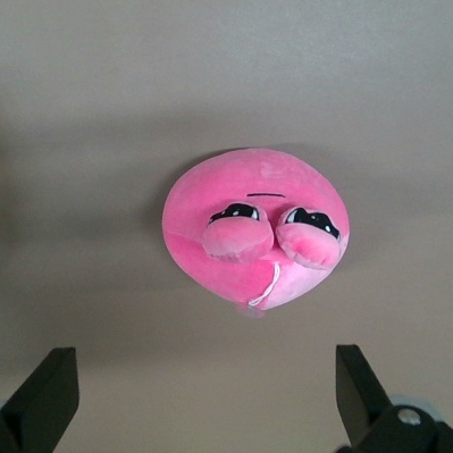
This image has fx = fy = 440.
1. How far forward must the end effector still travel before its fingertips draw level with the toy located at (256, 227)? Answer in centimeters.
16.5
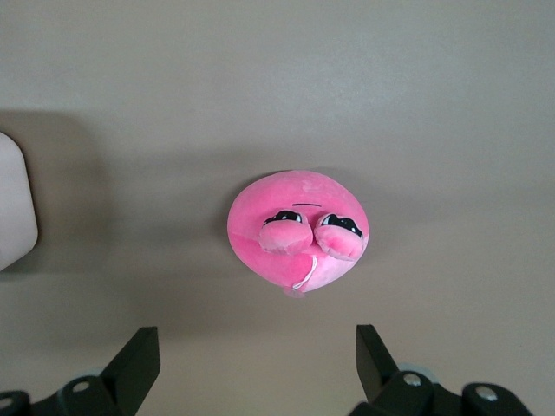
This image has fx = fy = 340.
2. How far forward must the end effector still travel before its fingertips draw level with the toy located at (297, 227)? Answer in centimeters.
16.7
